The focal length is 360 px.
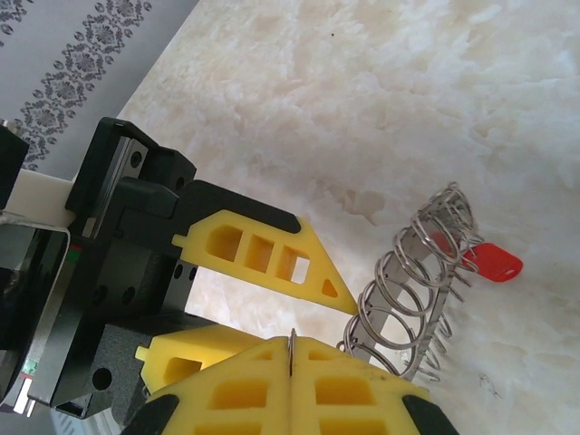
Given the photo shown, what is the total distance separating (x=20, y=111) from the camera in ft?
1.928

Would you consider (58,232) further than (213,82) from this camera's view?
No

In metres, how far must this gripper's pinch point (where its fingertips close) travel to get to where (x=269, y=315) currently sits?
0.233

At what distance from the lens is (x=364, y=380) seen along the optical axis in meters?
0.069

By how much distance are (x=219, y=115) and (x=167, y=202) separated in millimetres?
385

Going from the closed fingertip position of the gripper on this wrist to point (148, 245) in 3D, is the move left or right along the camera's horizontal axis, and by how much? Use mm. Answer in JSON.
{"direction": "left", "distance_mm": 46}

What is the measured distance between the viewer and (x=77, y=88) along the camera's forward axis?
24.62 inches

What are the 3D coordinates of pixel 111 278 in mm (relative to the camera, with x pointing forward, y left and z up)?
(117, 59, -19)

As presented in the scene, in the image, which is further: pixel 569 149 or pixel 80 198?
pixel 569 149

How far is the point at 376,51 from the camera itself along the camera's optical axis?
0.371m

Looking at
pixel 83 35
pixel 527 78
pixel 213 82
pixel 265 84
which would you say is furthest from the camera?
pixel 83 35

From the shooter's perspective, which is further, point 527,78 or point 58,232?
point 527,78

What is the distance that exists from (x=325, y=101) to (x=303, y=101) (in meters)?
0.030

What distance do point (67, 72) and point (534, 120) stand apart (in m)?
0.685

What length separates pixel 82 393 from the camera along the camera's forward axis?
116 millimetres

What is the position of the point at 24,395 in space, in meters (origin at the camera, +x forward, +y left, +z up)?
(0.116, 0.087, -0.057)

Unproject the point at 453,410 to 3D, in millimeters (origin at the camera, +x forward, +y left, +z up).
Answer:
(226, -104, -121)

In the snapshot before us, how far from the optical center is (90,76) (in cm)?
63.0

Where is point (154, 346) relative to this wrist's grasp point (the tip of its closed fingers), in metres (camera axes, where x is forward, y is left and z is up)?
(0.014, 0.042, -0.003)

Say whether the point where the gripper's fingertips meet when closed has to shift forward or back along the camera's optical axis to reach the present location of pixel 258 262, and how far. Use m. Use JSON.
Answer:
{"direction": "forward", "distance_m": 0.027}

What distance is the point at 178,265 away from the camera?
6.12 inches

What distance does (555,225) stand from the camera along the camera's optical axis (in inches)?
9.21

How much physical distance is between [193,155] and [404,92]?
0.274 meters

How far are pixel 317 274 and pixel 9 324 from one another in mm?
103

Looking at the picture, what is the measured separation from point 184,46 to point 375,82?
0.390m

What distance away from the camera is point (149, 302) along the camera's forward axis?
141mm

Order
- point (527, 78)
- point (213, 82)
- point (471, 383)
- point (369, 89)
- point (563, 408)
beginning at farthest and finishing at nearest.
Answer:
1. point (213, 82)
2. point (369, 89)
3. point (527, 78)
4. point (471, 383)
5. point (563, 408)
